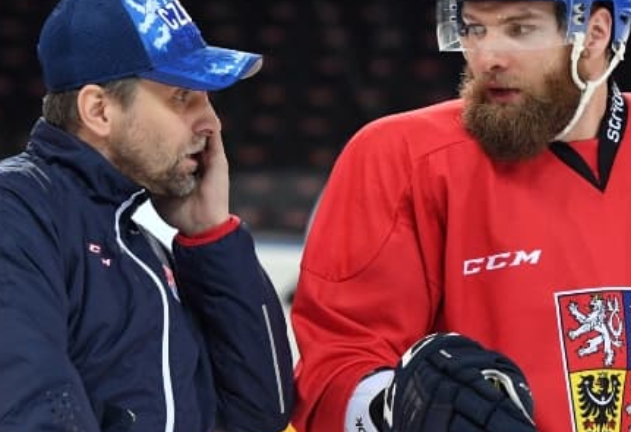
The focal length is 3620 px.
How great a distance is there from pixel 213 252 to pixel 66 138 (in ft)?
0.93

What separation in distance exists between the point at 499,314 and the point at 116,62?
597 mm

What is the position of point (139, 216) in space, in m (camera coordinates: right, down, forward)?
(-0.20, 0.00, 4.04)

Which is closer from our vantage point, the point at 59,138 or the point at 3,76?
the point at 59,138

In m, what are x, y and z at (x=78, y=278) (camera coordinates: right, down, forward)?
(-0.25, 0.07, 3.76)

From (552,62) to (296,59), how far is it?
11.5 m

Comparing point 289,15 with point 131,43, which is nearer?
point 131,43

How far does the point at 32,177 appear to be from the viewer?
12.6 ft

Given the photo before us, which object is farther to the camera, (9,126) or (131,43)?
(9,126)

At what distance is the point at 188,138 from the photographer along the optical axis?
13.5 feet

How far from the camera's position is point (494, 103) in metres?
4.32

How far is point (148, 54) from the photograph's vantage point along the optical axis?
3.97m

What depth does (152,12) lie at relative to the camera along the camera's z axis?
402cm

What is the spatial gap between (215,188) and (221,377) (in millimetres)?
231

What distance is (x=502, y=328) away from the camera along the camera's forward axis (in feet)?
14.0

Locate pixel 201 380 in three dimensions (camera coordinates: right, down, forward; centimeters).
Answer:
(-13, 18, 406)

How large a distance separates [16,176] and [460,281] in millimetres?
683

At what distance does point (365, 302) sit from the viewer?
427cm

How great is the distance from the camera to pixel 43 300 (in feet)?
11.8

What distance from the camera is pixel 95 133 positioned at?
4016mm

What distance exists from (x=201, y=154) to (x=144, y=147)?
0.24 metres
